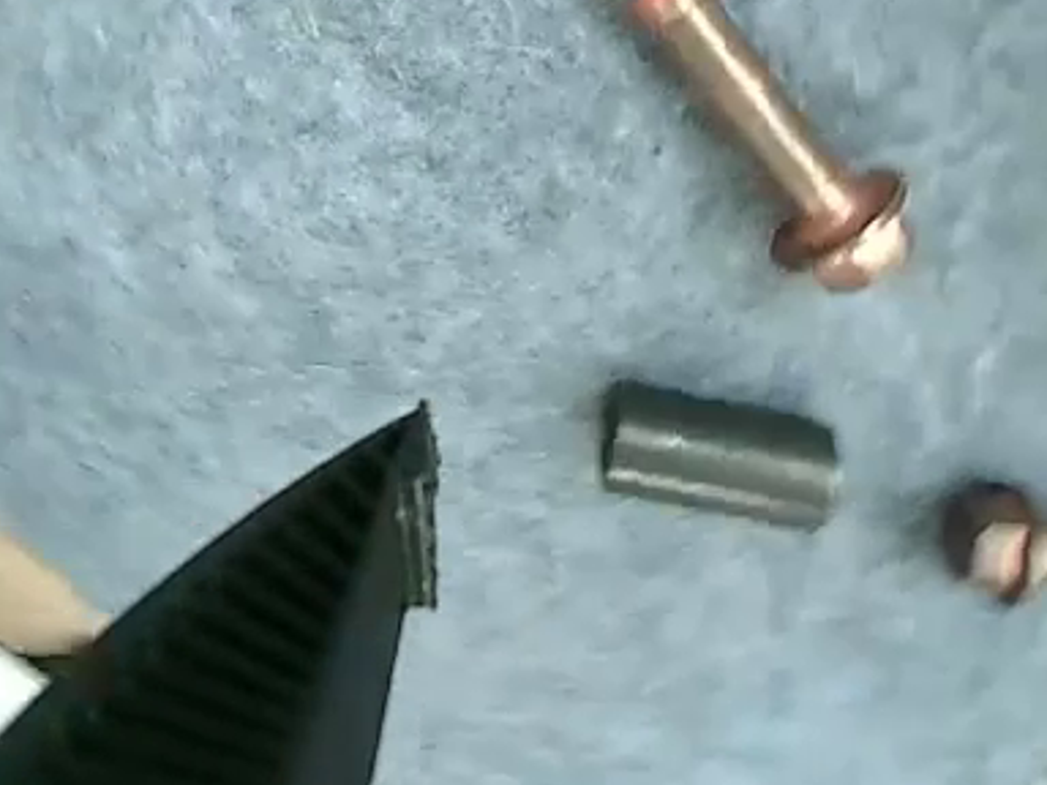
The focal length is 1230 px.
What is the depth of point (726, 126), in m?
0.173
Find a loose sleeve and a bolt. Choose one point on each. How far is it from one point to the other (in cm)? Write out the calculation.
Loose sleeve: pixel (721, 451), depth: about 18.5 cm
Bolt: pixel (1037, 549), depth: about 18.9 cm
Offset in the image plane: about 5.1 cm
Depth offset = 18.9 - 18.5 = 0.4 cm
Distance = sqrt(offset in the image plane^2 + depth offset^2) = sqrt(5.1^2 + 0.4^2) = 5.1 cm
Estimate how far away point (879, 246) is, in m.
0.170
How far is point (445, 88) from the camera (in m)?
0.175
